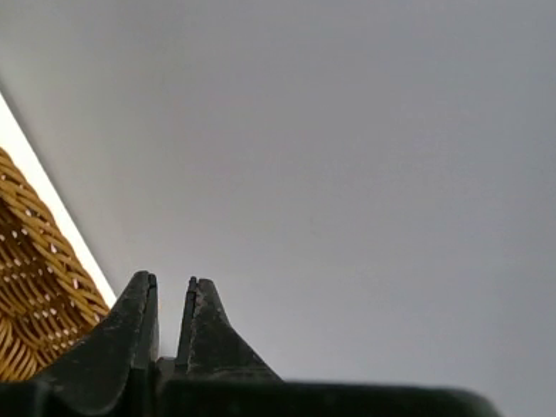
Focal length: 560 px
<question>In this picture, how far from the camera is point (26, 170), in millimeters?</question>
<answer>330 millimeters</answer>
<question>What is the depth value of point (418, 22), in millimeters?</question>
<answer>269 millimeters</answer>
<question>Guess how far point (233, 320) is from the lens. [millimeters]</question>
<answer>454 millimeters</answer>
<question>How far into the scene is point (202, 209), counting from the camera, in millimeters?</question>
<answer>373 millimeters</answer>
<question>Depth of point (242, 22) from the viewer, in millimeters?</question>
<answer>280 millimeters</answer>
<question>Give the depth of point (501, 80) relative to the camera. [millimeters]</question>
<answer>283 millimeters</answer>
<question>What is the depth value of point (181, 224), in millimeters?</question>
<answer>385 millimeters</answer>
